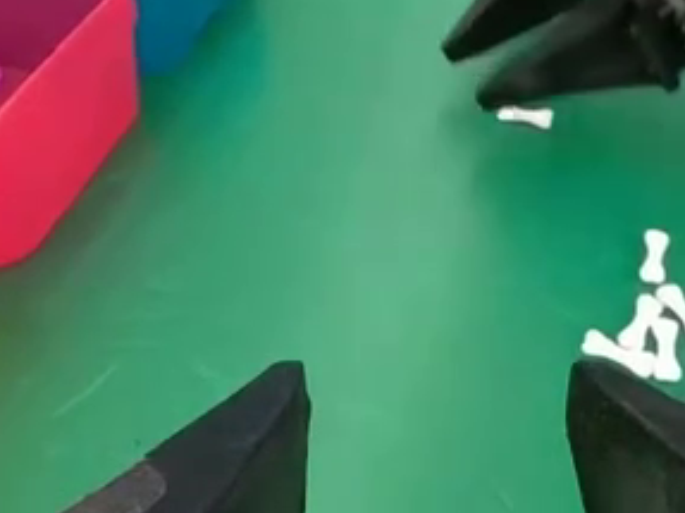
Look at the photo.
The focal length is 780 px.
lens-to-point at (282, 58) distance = 0.391 m
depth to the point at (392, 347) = 0.278 m
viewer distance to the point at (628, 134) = 0.352 m
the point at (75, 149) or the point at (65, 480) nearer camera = The point at (65, 480)
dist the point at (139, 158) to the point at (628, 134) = 0.222 m
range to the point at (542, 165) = 0.339 m
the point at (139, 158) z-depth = 0.344 m
